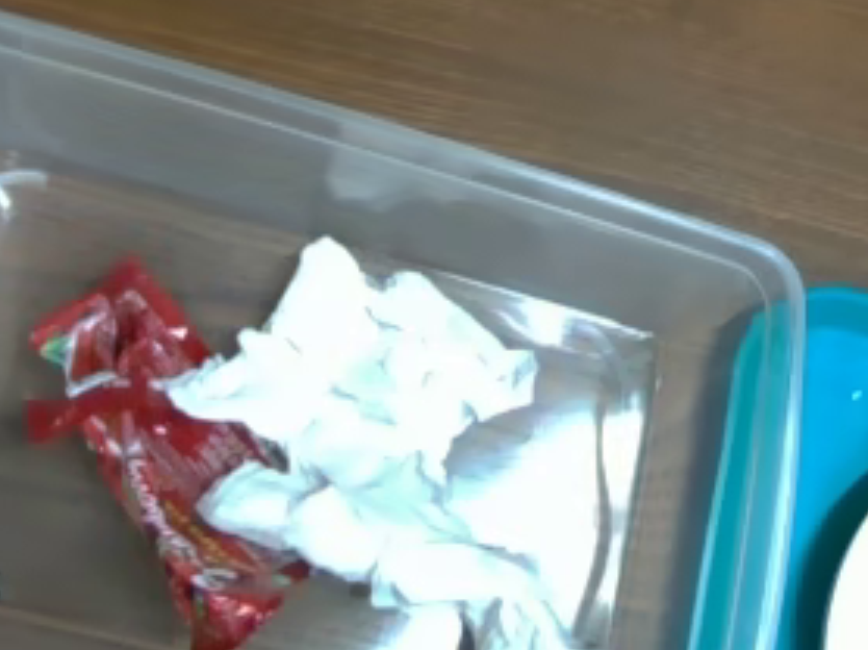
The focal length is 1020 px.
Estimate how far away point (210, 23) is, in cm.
43.3
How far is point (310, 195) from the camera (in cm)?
37.4
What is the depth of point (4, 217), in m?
0.386
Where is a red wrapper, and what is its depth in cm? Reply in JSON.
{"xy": [148, 454], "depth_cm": 33.4}
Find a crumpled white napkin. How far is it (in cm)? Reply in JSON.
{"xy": [379, 404], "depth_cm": 37.4}
